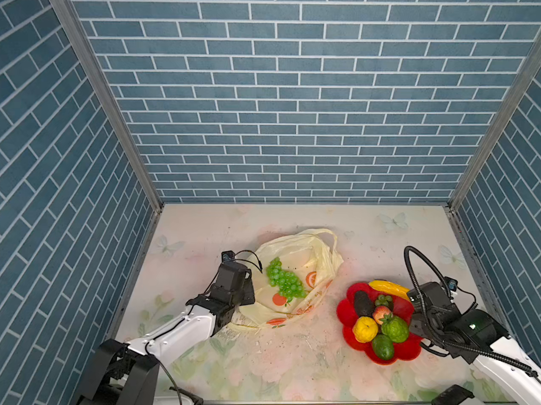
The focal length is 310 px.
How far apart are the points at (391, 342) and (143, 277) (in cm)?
80.0
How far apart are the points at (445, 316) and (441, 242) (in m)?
0.603
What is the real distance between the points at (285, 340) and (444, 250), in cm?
64.4
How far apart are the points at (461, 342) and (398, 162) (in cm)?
74.5
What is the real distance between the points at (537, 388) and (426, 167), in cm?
84.4
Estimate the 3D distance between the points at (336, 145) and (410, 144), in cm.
25.3
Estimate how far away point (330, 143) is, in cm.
105.8
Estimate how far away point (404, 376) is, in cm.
83.2
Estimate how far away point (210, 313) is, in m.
0.614
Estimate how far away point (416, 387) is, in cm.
81.8
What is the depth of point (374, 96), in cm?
93.0
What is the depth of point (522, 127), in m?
0.921
